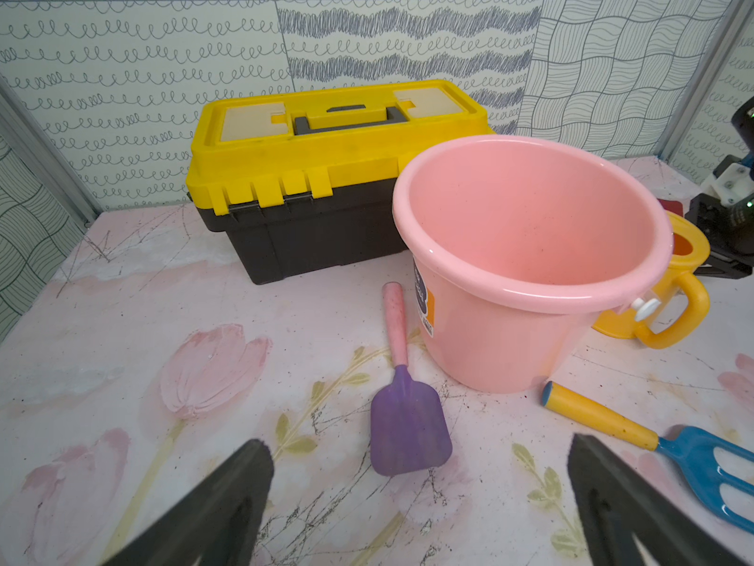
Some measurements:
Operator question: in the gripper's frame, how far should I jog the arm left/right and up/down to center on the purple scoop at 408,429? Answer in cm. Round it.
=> 1 left / 17 down
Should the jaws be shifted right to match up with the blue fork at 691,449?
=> yes
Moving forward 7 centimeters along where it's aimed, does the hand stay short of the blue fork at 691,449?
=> yes
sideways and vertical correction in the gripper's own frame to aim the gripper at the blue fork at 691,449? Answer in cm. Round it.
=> 25 right / 18 down
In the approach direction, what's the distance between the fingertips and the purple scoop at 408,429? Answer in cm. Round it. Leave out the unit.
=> 15
